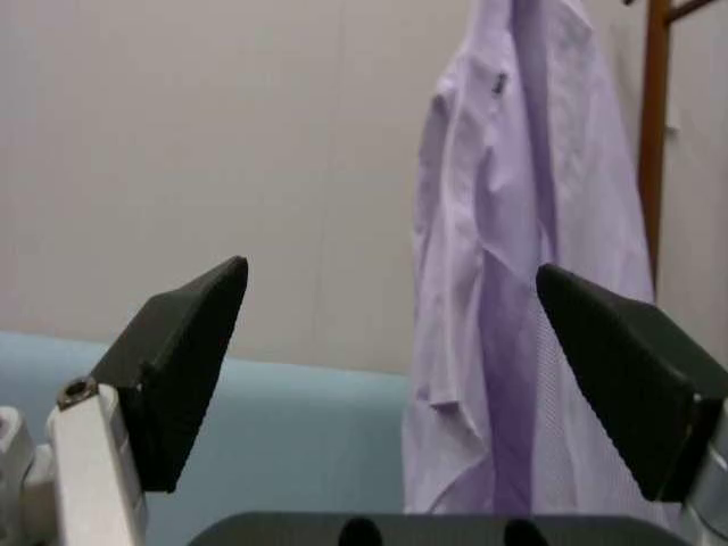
Give the depth of pixel 192,79 relative to the camera.
30.6 inches
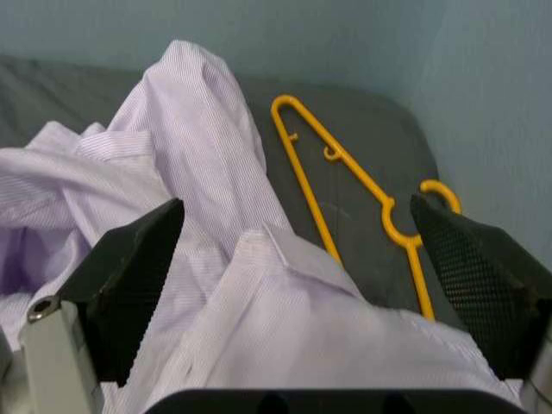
Give the depth of pixel 99,282 relative to the camera.
2.9 inches
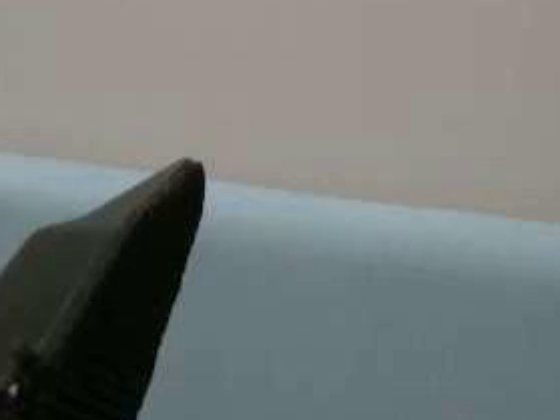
Give the depth of pixel 472,71 relative to the camera.
16.4 inches
